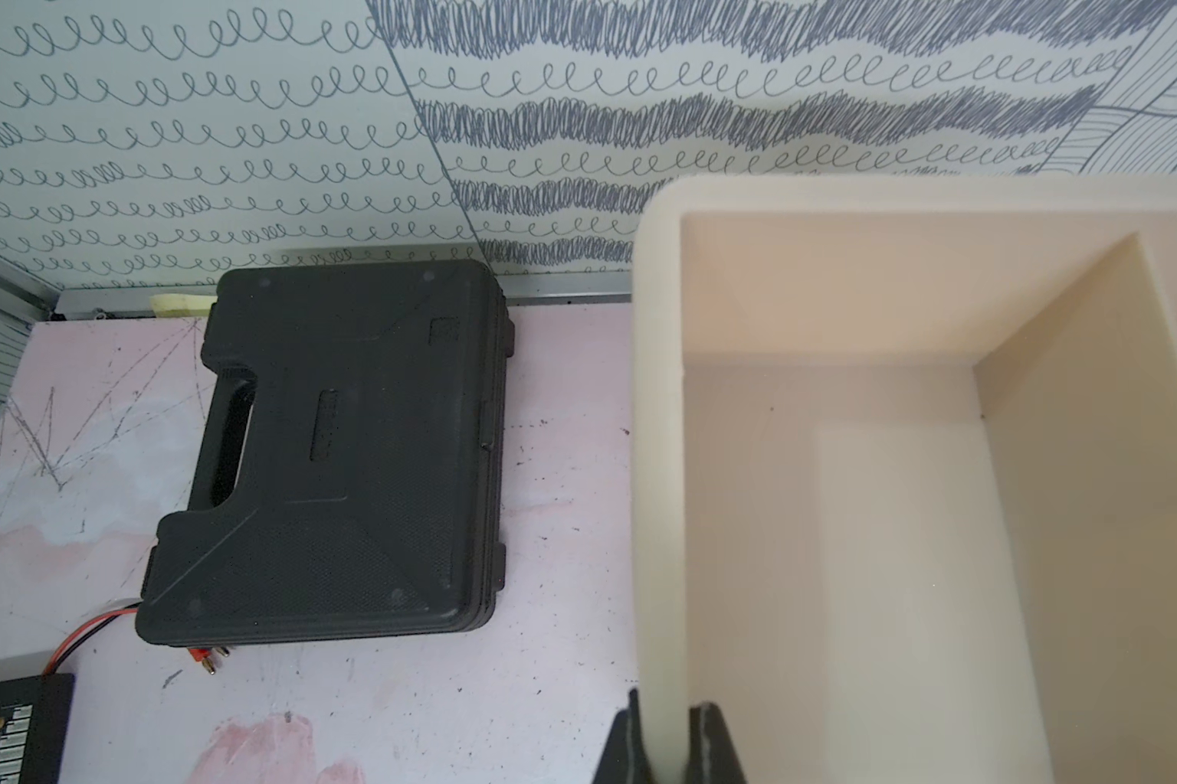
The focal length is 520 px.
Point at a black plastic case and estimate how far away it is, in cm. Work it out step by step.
Location: (335, 527)
Opposite edges: (318, 639), (334, 266)
Span in pixels = √((334 − 318)² + (639 − 266)²) = 373 px
Actual span ≈ 22.5 cm
Distance from the camera = focal length × actual span / span in pixels = 520 × 22.5 / 373 = 31.4 cm
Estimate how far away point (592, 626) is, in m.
0.344
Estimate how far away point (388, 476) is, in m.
0.307
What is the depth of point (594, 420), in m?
0.388
